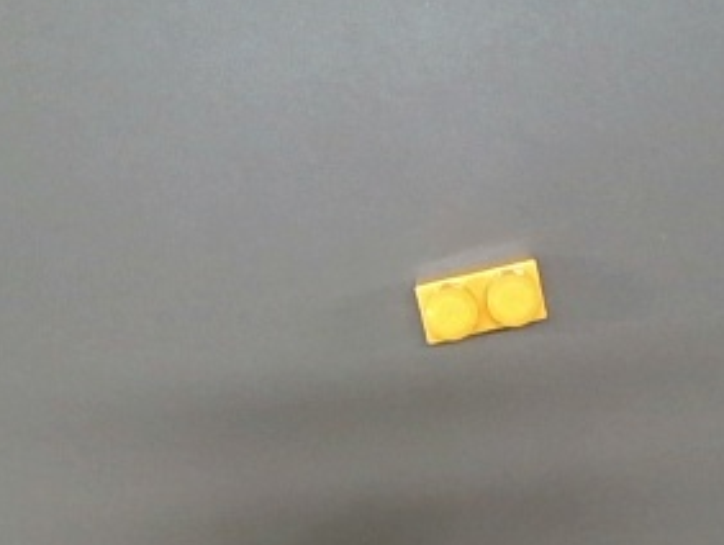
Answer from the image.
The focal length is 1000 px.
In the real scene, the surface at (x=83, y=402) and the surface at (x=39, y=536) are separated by 8.4cm, point to point.
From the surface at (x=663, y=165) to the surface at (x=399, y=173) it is 13.9cm.
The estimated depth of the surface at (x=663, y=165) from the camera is 52.4cm.
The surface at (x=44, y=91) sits 53.6cm from the camera.
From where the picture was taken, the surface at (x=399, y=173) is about 53.2cm away.
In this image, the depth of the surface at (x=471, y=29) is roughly 52.2cm.
